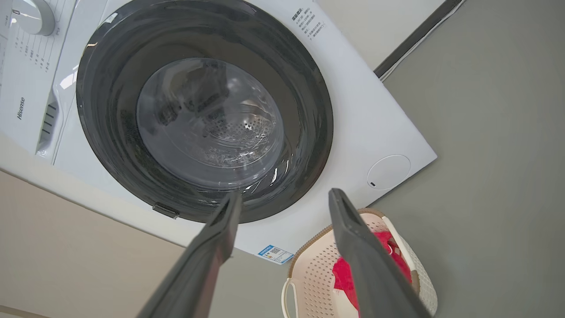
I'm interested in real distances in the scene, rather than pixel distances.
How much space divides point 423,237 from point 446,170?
0.633 ft

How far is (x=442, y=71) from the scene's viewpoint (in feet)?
2.491

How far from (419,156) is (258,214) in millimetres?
465

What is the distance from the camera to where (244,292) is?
0.940 m

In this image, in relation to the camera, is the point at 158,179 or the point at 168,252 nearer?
the point at 158,179

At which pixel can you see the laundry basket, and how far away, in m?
[310, 265], 0.598 m

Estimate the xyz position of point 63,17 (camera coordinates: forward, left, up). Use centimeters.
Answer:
(37.1, 39.6, 29.3)

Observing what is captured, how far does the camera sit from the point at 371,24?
949mm

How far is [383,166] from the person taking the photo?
0.588 metres

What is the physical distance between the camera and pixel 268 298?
0.811 m

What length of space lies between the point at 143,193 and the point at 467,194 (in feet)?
2.548

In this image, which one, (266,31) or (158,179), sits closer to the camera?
(266,31)

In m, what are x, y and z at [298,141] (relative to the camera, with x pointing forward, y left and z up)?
(0.499, -0.038, 0.082)

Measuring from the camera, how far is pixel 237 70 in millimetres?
432

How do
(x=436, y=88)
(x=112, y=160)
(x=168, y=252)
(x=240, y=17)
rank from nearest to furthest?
(x=240, y=17) < (x=112, y=160) < (x=436, y=88) < (x=168, y=252)

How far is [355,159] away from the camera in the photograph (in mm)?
562

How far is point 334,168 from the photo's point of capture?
57.2 cm

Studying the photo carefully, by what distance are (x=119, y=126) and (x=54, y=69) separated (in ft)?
0.536
